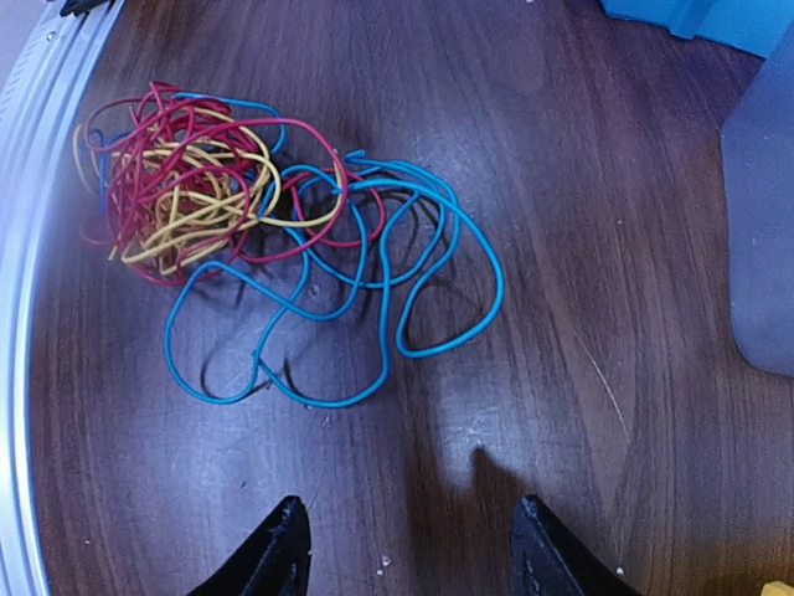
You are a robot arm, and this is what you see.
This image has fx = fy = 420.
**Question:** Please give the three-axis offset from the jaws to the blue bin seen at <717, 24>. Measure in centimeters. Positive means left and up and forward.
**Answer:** [-18.5, 16.8, 15.3]

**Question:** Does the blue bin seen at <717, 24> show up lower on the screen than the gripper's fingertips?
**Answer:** no

